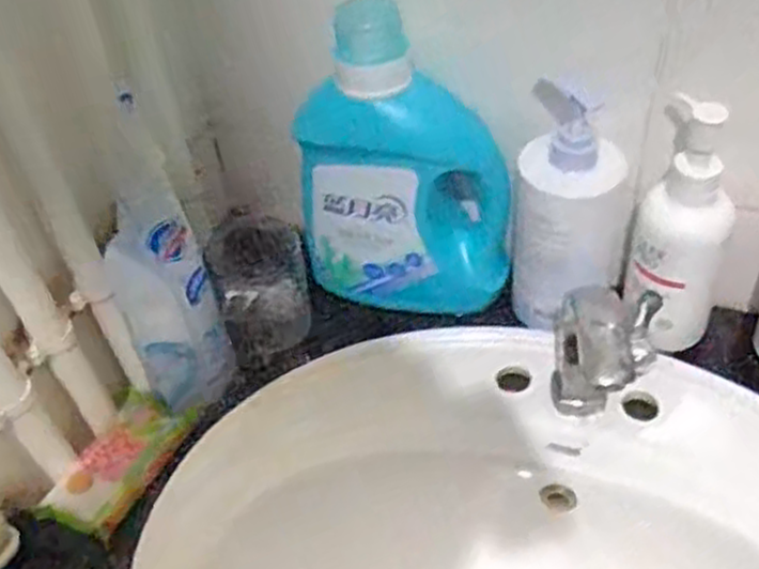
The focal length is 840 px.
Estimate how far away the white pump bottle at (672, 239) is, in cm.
64.3
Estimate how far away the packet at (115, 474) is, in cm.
64.3
